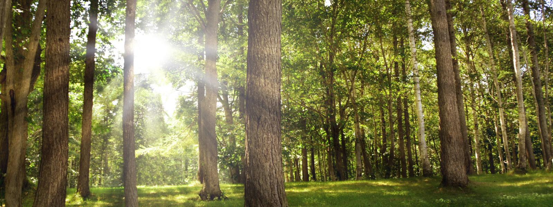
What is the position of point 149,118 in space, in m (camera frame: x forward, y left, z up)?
(34.06, 15.98, -1.93)

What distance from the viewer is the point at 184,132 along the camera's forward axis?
18.0 meters

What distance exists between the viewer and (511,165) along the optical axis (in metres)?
18.2

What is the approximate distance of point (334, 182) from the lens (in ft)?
46.9

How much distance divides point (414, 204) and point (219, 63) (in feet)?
40.7

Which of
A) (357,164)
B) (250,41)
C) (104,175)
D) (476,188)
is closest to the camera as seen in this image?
(250,41)

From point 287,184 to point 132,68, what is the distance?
383 inches

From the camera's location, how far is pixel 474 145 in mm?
31750

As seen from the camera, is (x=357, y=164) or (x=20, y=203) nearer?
(x=20, y=203)

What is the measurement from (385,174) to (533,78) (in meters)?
12.5

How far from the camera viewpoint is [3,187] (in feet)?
33.8

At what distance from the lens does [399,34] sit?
1612 cm

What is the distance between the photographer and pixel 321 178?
30281 millimetres

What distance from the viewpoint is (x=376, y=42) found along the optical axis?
1873 centimetres

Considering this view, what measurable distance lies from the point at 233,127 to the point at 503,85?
23.4 metres

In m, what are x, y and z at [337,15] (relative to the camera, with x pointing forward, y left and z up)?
(15.27, -3.41, 4.99)

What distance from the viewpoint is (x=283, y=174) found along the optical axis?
15.6 feet

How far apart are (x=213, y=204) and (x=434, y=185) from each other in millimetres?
8286

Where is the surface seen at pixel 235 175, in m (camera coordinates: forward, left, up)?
(17.17, 2.59, -4.54)

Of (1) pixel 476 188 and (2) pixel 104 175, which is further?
(2) pixel 104 175

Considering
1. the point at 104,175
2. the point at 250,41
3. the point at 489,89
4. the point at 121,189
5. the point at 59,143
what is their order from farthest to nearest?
the point at 104,175 > the point at 489,89 > the point at 121,189 > the point at 59,143 > the point at 250,41

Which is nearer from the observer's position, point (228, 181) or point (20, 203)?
point (20, 203)

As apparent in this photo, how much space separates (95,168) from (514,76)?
4666 centimetres
